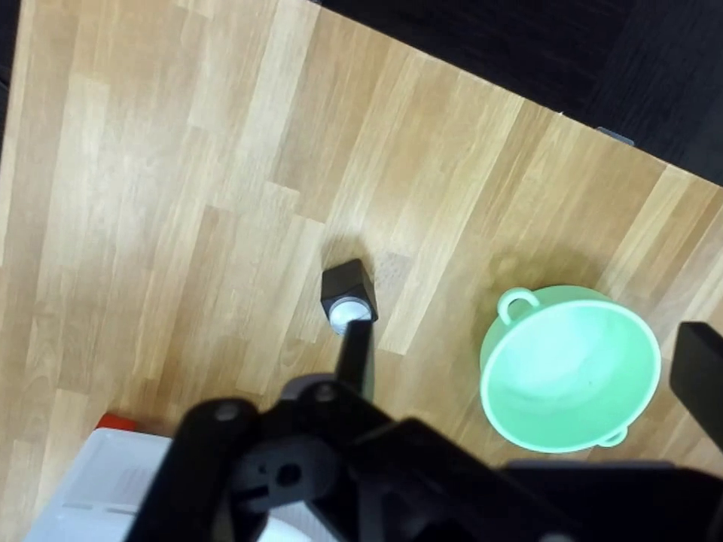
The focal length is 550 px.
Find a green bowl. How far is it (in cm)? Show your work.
Pixel: (569, 347)
Edges: (480, 369), (660, 369)
Apparent size = 660 - 480 = 180 px
Actual size: about 15.5 cm
Distance = focal length * actual size / apparent size = 550 * 15.5 / 180 = 47.4 cm
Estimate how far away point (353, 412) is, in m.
0.108
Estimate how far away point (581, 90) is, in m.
1.160
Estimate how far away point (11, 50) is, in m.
1.047
